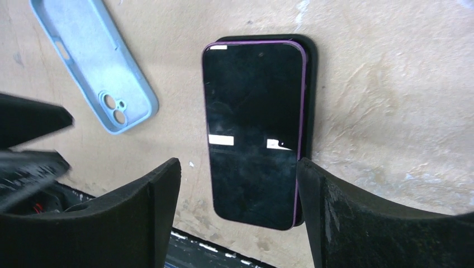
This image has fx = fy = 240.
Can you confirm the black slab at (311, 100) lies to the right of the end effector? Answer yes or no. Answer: Yes
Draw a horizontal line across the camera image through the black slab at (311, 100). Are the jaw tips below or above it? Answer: Below
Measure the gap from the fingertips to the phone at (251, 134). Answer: Approx. 32 mm
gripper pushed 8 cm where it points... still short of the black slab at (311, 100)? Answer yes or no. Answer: No
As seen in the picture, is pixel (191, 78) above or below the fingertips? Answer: Above
